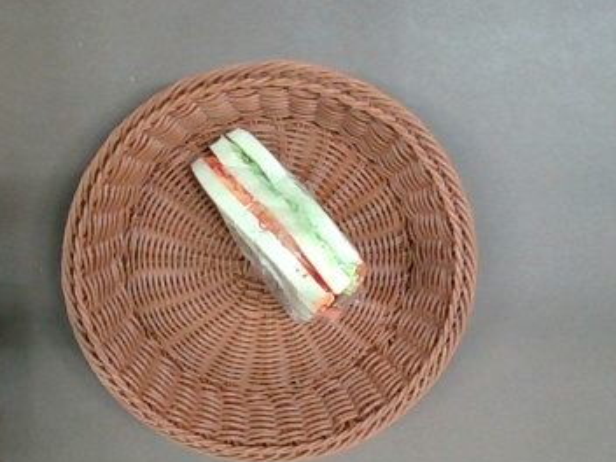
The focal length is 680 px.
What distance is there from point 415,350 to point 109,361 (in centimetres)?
22.7

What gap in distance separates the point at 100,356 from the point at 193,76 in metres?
0.21

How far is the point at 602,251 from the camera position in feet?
1.82

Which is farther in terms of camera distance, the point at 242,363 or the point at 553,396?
the point at 553,396

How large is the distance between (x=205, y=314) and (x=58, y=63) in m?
0.21

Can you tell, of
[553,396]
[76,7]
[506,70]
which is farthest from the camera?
[553,396]

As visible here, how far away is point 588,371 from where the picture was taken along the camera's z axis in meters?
0.58

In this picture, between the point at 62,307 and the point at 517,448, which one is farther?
the point at 517,448

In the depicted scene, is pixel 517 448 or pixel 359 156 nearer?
pixel 359 156

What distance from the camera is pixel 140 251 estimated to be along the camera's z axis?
504mm

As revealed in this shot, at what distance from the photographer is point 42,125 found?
49.4 cm

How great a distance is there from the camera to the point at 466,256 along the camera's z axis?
0.49 meters

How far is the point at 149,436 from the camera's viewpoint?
21.71 inches

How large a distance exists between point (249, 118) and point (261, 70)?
5.0 centimetres

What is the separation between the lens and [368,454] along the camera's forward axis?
57.3cm

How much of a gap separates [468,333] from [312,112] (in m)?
0.22

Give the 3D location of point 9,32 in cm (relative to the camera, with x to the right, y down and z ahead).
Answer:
(-21.5, -14.3, 48.0)

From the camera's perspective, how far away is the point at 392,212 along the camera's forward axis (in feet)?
1.70

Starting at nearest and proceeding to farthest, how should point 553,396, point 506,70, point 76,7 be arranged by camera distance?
point 76,7 → point 506,70 → point 553,396

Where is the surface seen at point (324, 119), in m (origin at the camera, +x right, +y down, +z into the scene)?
(0.011, -0.078, 0.491)

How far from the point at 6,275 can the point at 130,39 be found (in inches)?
8.08

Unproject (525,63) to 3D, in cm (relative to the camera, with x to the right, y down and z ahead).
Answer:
(15.7, -12.0, 52.0)

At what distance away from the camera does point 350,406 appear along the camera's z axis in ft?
1.71
